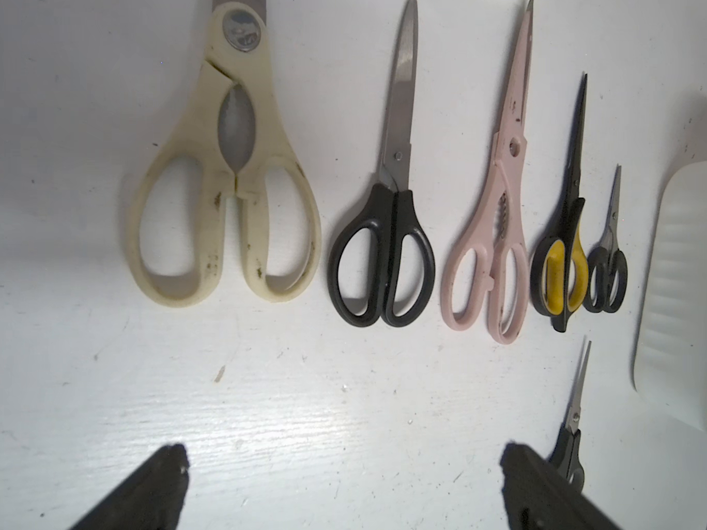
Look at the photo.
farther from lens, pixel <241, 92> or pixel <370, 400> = pixel <370, 400>
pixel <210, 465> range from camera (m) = 0.17
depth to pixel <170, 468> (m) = 0.09
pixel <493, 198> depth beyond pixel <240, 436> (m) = 0.05
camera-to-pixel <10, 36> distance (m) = 0.12
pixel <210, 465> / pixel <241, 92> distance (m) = 0.17
